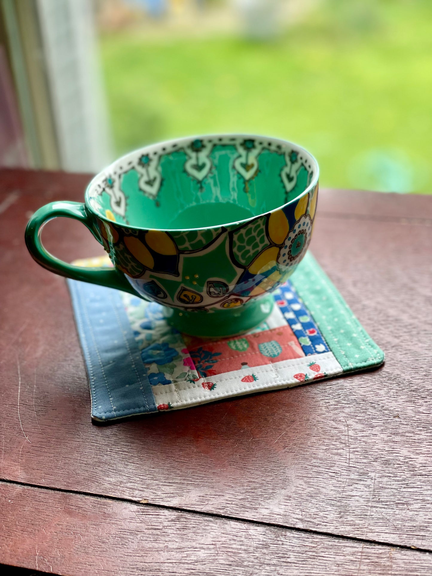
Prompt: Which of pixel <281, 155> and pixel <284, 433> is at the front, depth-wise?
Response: pixel <284, 433>

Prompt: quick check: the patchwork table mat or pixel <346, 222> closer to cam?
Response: the patchwork table mat

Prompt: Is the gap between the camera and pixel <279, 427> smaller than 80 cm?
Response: yes

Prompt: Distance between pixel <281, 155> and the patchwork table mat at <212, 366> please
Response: ~11.7 cm

